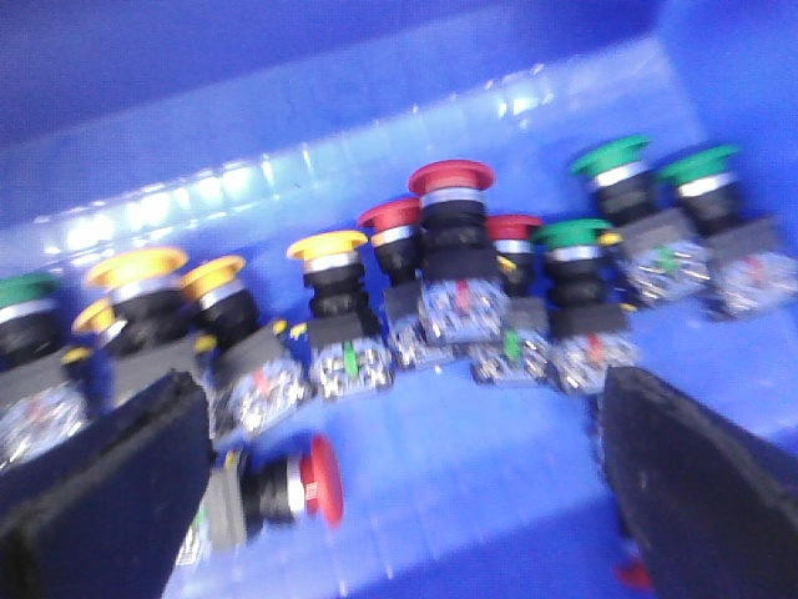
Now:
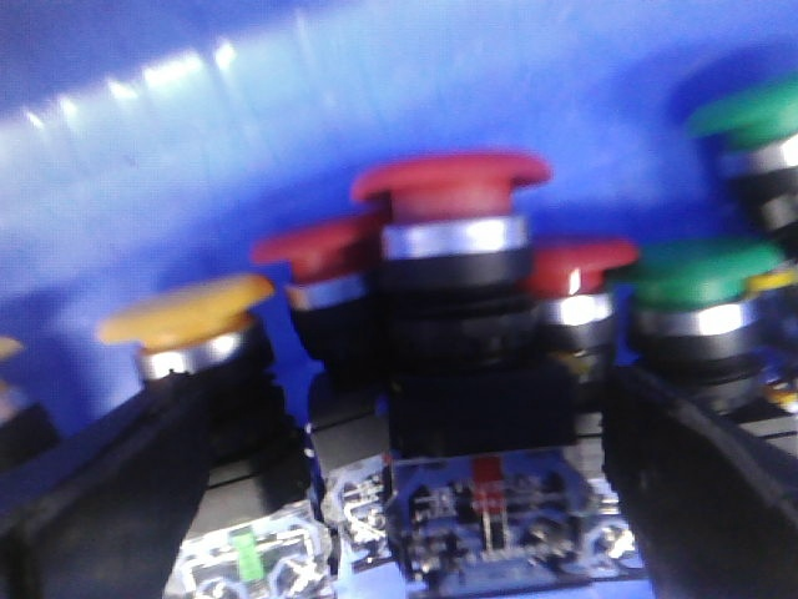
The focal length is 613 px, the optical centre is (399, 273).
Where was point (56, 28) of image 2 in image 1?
[268, 126]
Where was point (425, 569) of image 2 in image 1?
[437, 329]
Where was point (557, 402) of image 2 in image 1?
[493, 263]
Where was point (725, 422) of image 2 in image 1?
on the gripper
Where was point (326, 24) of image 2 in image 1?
[394, 125]
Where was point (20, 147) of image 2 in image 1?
[246, 179]
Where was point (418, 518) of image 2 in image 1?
[433, 309]
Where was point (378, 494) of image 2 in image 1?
[414, 332]
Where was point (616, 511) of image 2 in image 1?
[534, 347]
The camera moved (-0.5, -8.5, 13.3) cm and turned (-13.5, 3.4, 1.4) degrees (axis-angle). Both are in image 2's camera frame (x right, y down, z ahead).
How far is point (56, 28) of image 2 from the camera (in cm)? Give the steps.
Same point in image 1: (268, 126)
Lens distortion: small
With the camera's turn undone = (268, 126) rotated by (13.5, -3.4, -1.4) degrees = (209, -39)
Shift in x = 209 - 56 = 153 px
Pixels from centre = 209 - 399 = -190 px
Depth = (focal length × move right - pixels from centre × move ahead) / shift = (613 × (-0.5) - (-190) × 13.3) / 153 = (-306.5 - (-2527)) / 153 = 2220.5 / 153 = 14.5 cm
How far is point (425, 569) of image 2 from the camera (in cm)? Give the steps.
Same point in image 1: (437, 329)
Lens distortion: small
With the camera's turn undone = (437, 329) rotated by (13.5, -3.4, -1.4) degrees = (400, 183)
Shift in y = 183 - 569 = -386 px
Pixels from centre = 183 - 273 = -90 px
Depth = (focal length × move down - pixels from centre × move ahead) / shift = (613 × (-8.5) - (-90) × 13.3) / (-386) = (-5210.5 - (-1197)) / (-386) = -4013.5 / (-386) = 10.4 cm
